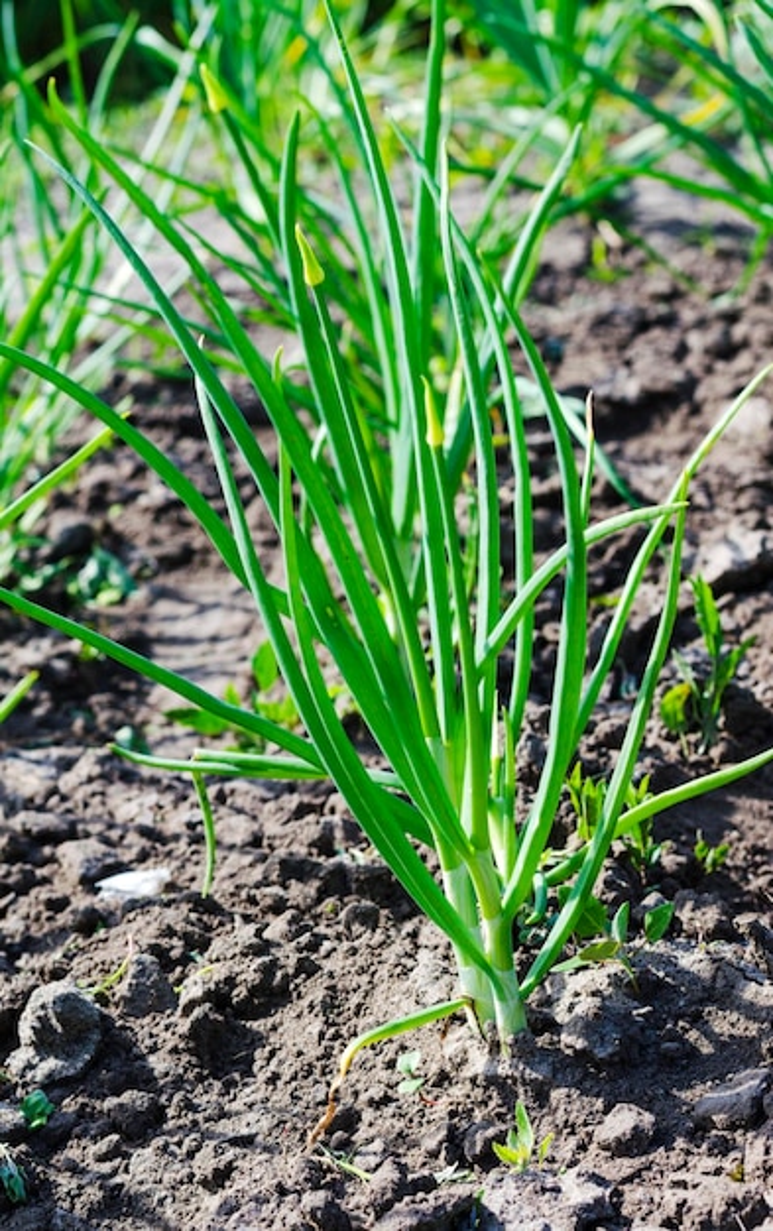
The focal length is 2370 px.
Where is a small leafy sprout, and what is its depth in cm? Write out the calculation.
Pixel: (703, 683)
Endpoints: (685, 754), (709, 585)
Apparent span = √((709 - 685)² + (754 - 585)²) = 171 px
Real span ≈ 8.5 cm
Distance from the camera = focal length × real span / apparent span = 2370 × 8.5 / 171 = 117.8 cm
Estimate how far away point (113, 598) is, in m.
1.43
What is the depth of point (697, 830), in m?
1.13
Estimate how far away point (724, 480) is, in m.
1.39
